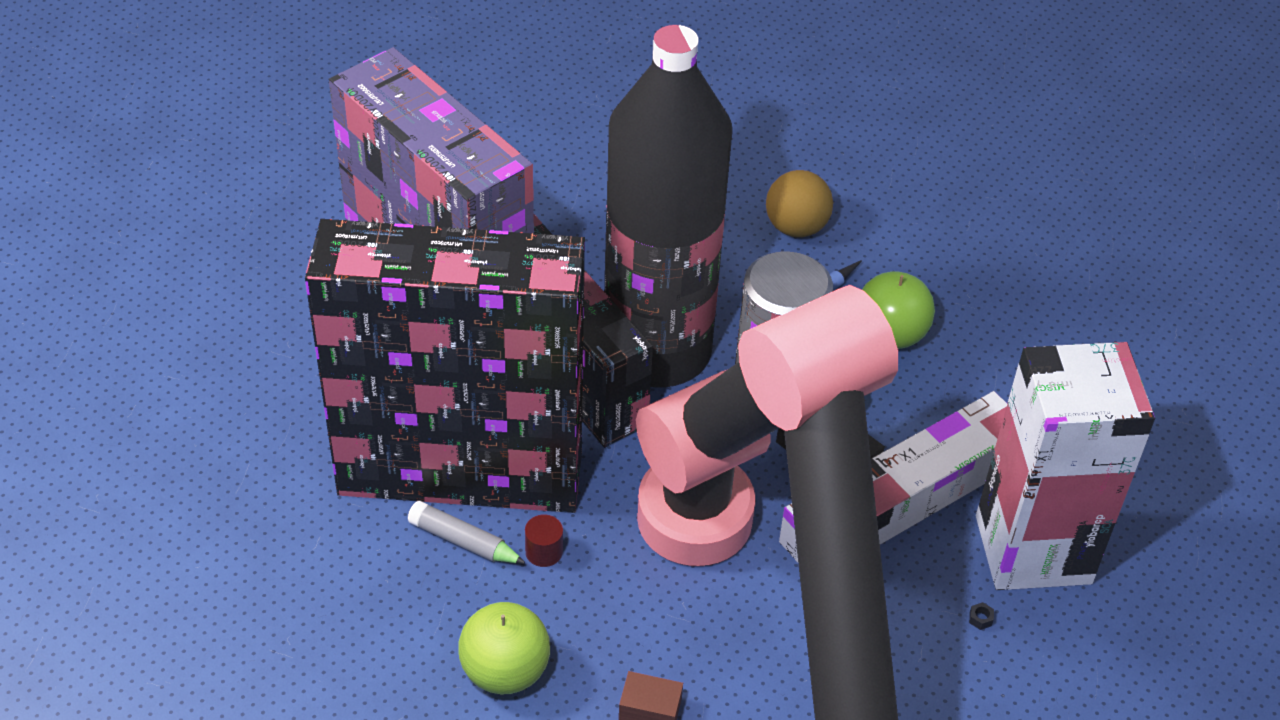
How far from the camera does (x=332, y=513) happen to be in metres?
1.35

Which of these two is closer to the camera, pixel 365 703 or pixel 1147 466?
pixel 365 703

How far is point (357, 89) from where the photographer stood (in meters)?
1.33

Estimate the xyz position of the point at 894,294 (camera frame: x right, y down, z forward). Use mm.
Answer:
(200, -52, 1443)

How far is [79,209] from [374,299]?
1.557 feet

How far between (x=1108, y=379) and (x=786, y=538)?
265mm

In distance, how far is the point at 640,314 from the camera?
138.7 centimetres

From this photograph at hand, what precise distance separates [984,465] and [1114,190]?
372 millimetres

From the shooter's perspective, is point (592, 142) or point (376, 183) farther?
point (592, 142)

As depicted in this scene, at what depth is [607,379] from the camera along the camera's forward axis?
1.34 metres

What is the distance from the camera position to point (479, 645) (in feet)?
4.01

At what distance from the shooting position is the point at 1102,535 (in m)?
1.29

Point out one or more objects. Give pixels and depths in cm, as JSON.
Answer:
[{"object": "bottle", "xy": [668, 207], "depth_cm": 129.9}, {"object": "nut", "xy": [982, 610], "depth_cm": 131.1}]

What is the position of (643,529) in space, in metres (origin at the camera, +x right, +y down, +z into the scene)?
(0.003, 0.124, 1.336)

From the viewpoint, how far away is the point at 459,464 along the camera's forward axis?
1326 millimetres

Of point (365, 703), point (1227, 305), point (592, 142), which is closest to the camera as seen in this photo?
point (365, 703)

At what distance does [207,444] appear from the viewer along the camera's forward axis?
139.3cm

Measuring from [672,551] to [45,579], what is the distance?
448mm
